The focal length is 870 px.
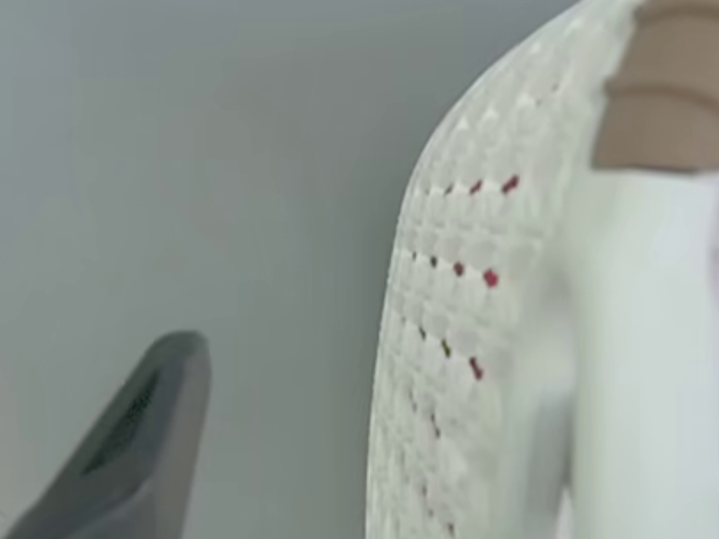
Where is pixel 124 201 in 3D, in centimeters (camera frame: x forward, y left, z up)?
(20.6, 5.6, 1.6)

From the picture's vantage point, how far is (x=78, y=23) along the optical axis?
7.94 inches

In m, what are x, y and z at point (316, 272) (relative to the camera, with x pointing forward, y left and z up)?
(0.217, 0.011, -0.001)

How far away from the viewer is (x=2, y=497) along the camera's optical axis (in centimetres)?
20.3

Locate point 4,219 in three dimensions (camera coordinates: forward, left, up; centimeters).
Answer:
(20.1, 8.3, 1.2)

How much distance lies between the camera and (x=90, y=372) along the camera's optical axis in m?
0.206

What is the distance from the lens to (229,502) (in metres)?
0.215

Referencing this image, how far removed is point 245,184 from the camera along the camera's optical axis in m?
0.212

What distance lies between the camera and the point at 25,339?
0.203 m

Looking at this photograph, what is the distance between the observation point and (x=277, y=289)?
0.705 feet

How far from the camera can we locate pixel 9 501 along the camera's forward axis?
0.204 metres

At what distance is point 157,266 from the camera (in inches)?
8.21
